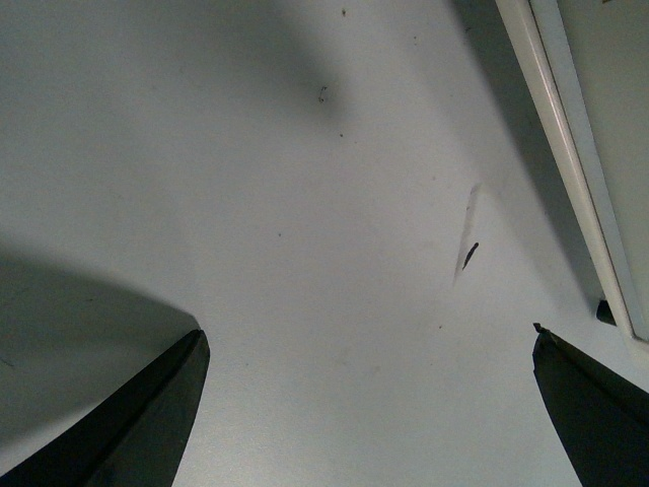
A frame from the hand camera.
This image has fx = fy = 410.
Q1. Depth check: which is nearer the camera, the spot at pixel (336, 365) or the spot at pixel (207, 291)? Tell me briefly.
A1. Looks like the spot at pixel (207, 291).

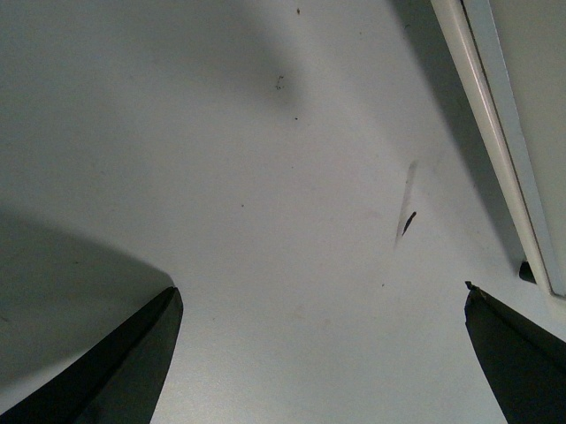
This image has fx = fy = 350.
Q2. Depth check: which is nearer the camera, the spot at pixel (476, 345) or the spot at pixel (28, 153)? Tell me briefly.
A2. Looks like the spot at pixel (28, 153).

